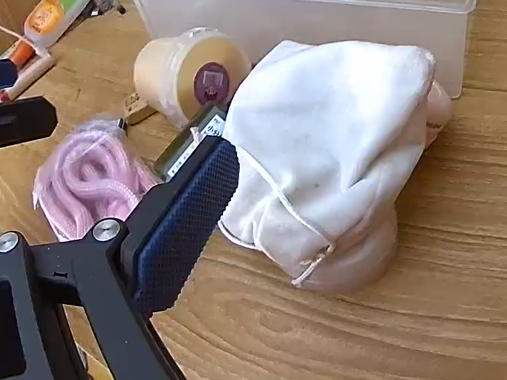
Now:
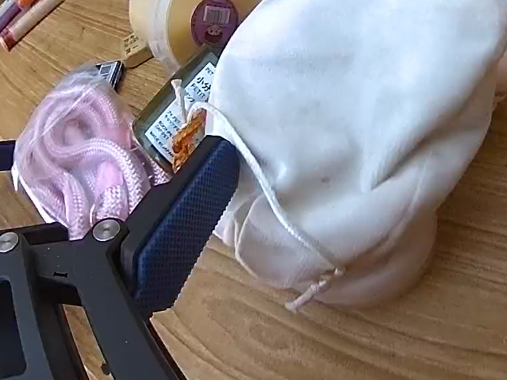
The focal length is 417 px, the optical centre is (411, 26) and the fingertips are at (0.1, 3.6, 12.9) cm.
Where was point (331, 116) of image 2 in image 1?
[316, 143]
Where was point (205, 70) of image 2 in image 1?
[214, 120]
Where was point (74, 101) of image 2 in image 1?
[92, 143]
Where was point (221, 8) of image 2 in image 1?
[216, 73]
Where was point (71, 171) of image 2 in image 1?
[86, 204]
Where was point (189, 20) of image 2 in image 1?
[192, 83]
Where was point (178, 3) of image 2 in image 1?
[184, 69]
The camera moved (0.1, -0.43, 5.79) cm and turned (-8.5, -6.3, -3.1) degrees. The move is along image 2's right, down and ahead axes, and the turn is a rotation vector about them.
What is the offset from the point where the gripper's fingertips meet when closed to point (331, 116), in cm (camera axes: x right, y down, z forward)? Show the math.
Same point in image 1: (316, 143)
Lens distortion: too large to triangulate
Estimated depth ≈ 11.1 cm
Right of the camera = (x - centre x) × depth / focal length = (331 - 411) × 11.1 / 417 = -2.1 cm
Down from the camera = (y - centre y) × depth / focal length = (116 - 26) × 11.1 / 417 = 2.4 cm
From the fingertips = (right, down, depth) - fingertips = (-2.1, 2.4, 11.1) - (0.1, 3.6, 12.9) = (-2.2, -1.2, -1.8) cm
Between the fingers? maybe
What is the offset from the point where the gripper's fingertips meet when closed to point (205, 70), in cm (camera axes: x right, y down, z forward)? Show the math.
Same point in image 1: (214, 120)
Lens distortion: too large to triangulate
Estimated depth ≈ 15.1 cm
Right of the camera ≈ -8.2 cm
Down from the camera ≈ 1.8 cm
From the fingertips = (right, down, depth) - fingertips = (-8.2, 1.8, 15.1) - (0.1, 3.6, 12.9) = (-8.3, -1.8, 2.2) cm
Between the fingers? no
